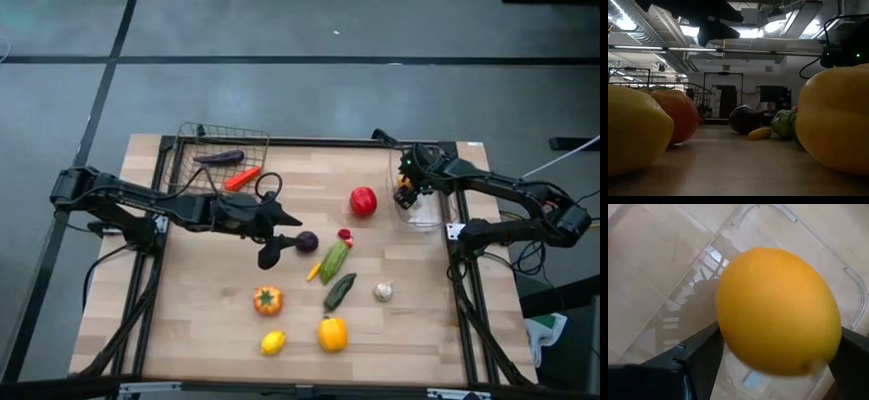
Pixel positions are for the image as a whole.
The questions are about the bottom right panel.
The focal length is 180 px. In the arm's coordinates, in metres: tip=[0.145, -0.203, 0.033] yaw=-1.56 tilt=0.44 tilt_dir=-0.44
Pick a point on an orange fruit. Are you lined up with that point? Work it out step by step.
Orange fruit: pixel (778, 307)
Going straight down, the gripper lands at: (770, 332)
Error right in the image ~ -0.009 m, after correcting for the viewing angle (in raw pixels, the point is right of the landing spot)
Error up in the image ~ 0.015 m
Image right, in the arm's axes = (cos(yaw), sin(yaw)) = (cos(-1.56), sin(-1.56)) = (0.011, -1.000)
Image up, in the arm's axes = (-sin(yaw), cos(yaw)) = (1.000, 0.011)
Move = error right * image right + error up * image up = -0.009 * (0.011, -1.000) + 0.015 * (1.000, 0.011) = (0.015, 0.009) m
Goal = tip + move = (0.145, -0.203) + (0.015, 0.009) = (0.160, -0.194) m
Length of the move = sqrt(0.015**2 + 0.009**2) = 0.017 m
Lined up (within 0.02 m)? 0.017 < 0.02, so yes
